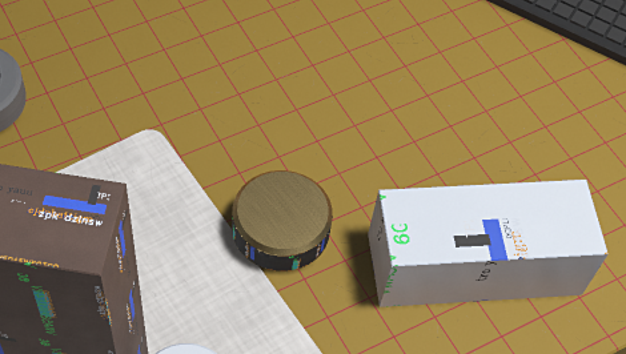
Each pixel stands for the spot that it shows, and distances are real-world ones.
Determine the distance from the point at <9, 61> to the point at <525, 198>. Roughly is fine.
47 centimetres
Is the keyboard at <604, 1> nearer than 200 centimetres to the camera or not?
yes
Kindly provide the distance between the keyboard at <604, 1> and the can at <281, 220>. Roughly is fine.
43 centimetres
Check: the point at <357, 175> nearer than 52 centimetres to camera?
no
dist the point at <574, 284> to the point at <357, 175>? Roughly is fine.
21 centimetres
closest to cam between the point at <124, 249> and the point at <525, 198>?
the point at <124, 249>
